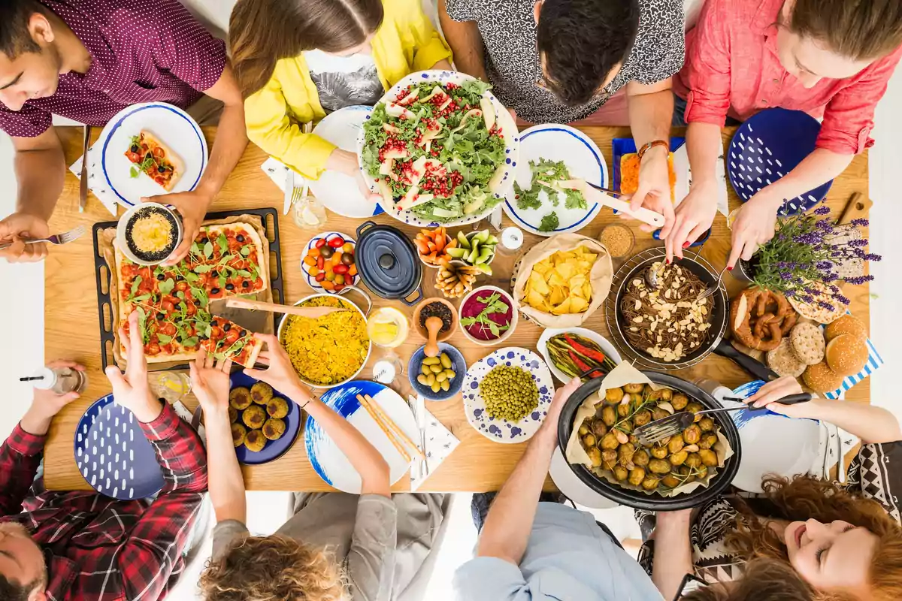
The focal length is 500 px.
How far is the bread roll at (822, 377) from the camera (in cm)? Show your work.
Opposite edges: (807, 366), (835, 389)
Actual size parallel to the image plane ≈ 13.2 cm
Size in the image = √((835 − 807)² + (389 − 366)²) = 36 px
Depth = focal length × actual size / size in the image = 500 × 13.2 / 36 = 183.3 cm
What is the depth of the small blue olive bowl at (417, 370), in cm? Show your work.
Opposite edges: (408, 370), (466, 370)
Actual size parallel to the image plane ≈ 21.6 cm
Size in the image = 466 − 408 = 58 px
Depth = focal length × actual size / size in the image = 500 × 21.6 / 58 = 186.2 cm
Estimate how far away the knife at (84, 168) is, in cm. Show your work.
Opposite edges: (86, 125), (82, 212)
Actual size parallel to the image plane ≈ 32.9 cm
Size in the image = √((86 − 82)² + (212 − 125)²) = 87 px
Depth = focal length × actual size / size in the image = 500 × 32.9 / 87 = 189.1 cm
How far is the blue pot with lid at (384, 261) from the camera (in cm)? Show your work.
Opposite edges: (388, 225), (388, 299)
Actual size parallel to the image plane ≈ 26.7 cm
Size in the image = 299 − 225 = 74 px
Depth = focal length × actual size / size in the image = 500 × 26.7 / 74 = 180.4 cm
